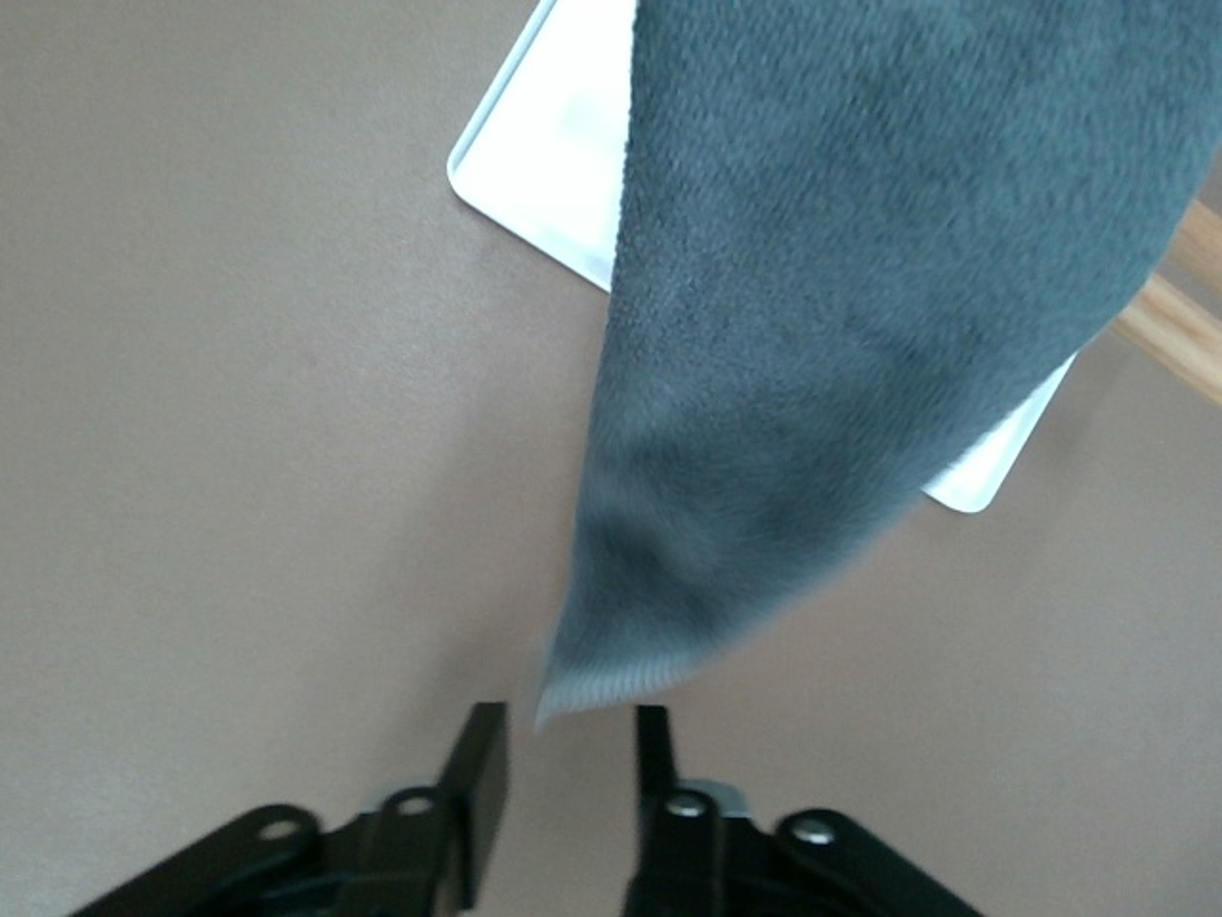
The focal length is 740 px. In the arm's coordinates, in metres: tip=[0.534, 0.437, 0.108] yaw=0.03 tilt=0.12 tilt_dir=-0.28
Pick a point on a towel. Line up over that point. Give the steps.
Towel: pixel (892, 205)
Going straight down, the gripper lands at: (558, 628)
Gap right in the image ≈ 0.047 m
Gap up in the image ≈ 0.105 m
Image right, in the arm's axes = (cos(yaw), sin(yaw)) = (cos(0.03), sin(0.03)) = (1.000, 0.030)
Image up, in the arm's axes = (-sin(yaw), cos(yaw)) = (-0.030, 1.000)
Move = gap right × image right + gap up × image up = 0.047 × (1.000, 0.030) + 0.105 × (-0.030, 1.000) = (0.044, 0.106) m
New position = tip + move = (0.534, 0.437) + (0.044, 0.106) = (0.578, 0.543) m
Length of the move = √(0.044² + 0.106²) = 0.115 m
Lined up before the move (within 0.02 m)? 0.115 ≥ 0.02, so no
